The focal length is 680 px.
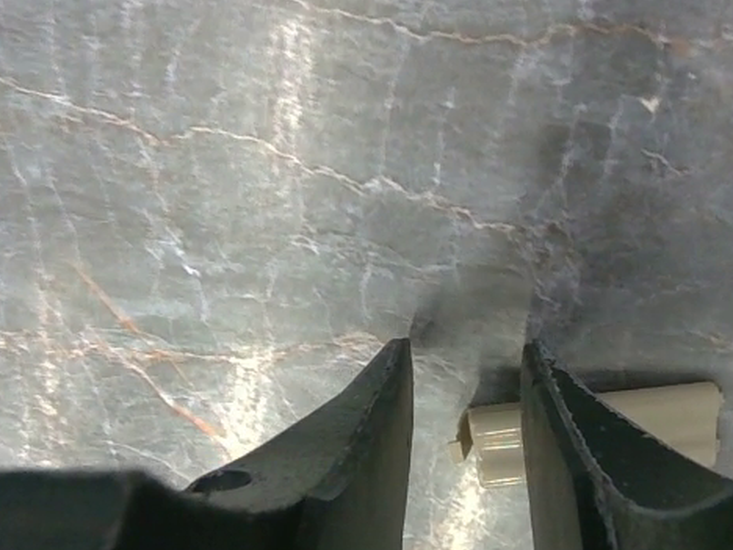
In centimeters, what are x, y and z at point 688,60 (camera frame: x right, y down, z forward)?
(5.7, -3.8, 11.2)

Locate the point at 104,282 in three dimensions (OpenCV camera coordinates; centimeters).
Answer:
(-6.1, 0.2, 17.1)

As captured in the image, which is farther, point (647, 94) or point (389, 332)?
point (389, 332)

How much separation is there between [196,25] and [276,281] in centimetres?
5.5

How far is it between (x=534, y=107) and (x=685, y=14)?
0.100 feet

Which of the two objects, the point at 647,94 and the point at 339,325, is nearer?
the point at 647,94

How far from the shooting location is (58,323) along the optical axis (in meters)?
0.181

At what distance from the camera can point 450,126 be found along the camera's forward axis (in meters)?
0.130

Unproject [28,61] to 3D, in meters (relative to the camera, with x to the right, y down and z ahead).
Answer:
(-0.067, -0.043, 0.149)

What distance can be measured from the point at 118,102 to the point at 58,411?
93mm

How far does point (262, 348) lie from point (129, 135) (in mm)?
56

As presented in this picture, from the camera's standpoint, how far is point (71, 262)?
171 mm

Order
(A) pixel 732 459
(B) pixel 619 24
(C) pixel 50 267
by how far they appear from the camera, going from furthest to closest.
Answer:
(C) pixel 50 267, (A) pixel 732 459, (B) pixel 619 24

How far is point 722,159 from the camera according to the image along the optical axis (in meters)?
0.118

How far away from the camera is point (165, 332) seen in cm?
17.4

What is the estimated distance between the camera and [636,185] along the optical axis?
0.409 ft

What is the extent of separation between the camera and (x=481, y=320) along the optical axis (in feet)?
0.485

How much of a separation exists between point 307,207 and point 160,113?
0.035 meters

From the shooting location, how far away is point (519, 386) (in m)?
0.154

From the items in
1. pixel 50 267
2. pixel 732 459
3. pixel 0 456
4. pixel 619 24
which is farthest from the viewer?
pixel 0 456

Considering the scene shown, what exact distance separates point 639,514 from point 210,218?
12.4cm

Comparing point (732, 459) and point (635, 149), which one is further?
point (732, 459)

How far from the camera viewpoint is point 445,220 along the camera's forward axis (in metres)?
0.139
